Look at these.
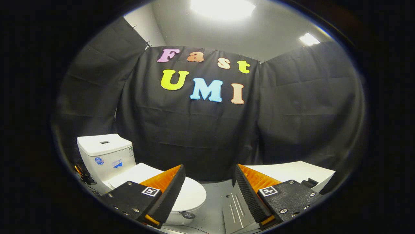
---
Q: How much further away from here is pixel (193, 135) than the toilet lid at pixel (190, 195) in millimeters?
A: Depth-wise, pixel (193, 135) exceeds the toilet lid at pixel (190, 195) by 776 millimetres.
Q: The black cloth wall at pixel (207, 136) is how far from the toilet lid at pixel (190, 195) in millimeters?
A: distance from the toilet lid at pixel (190, 195) to the black cloth wall at pixel (207, 136) is roughly 818 millimetres
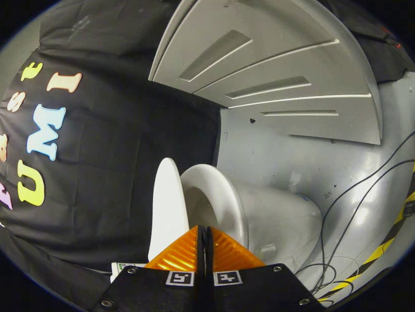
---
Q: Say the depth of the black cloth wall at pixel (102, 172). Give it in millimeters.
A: Measured from the camera, the black cloth wall at pixel (102, 172) is 856 millimetres away.
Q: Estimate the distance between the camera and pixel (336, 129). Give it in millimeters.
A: Pixel (336, 129) sits 331 millimetres from the camera.
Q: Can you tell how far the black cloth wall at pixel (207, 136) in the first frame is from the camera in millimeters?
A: The depth of the black cloth wall at pixel (207, 136) in the first frame is 1141 millimetres.
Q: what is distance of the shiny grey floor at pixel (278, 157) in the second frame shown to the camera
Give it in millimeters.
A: The shiny grey floor at pixel (278, 157) in the second frame shown is at a depth of 735 millimetres.
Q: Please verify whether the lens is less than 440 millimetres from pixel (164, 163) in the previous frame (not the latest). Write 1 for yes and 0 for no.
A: 0
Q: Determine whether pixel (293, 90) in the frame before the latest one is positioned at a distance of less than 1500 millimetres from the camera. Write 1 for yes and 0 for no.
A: 1
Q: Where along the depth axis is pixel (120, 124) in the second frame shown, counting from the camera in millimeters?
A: The image puts pixel (120, 124) in the second frame shown at a depth of 927 millimetres.
